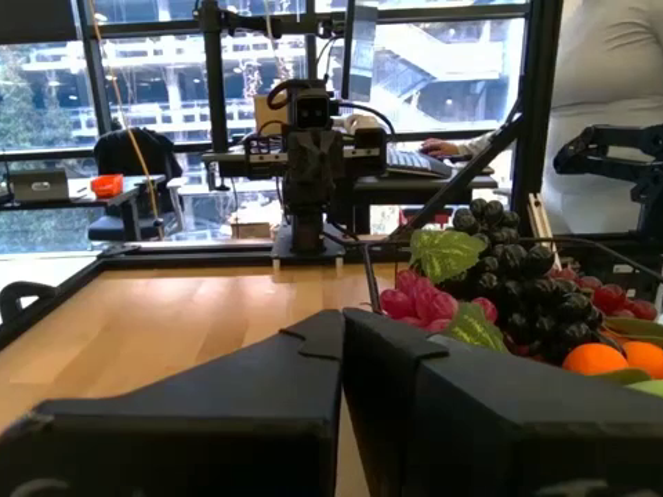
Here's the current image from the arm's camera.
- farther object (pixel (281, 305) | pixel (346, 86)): Pixel (346, 86)
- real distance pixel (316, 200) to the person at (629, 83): 0.77 m
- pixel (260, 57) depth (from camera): 2.58 m
